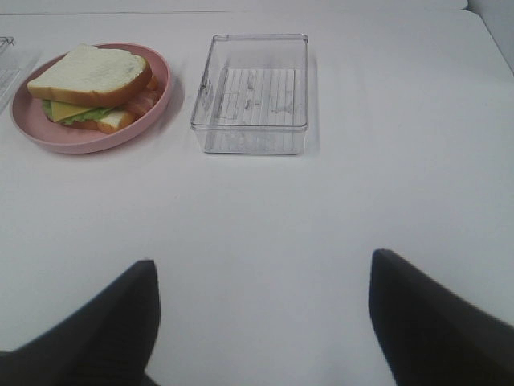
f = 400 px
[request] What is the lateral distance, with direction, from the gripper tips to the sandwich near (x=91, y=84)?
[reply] 19 cm to the left.
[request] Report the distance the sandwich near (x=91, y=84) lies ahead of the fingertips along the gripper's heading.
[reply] 40 cm.
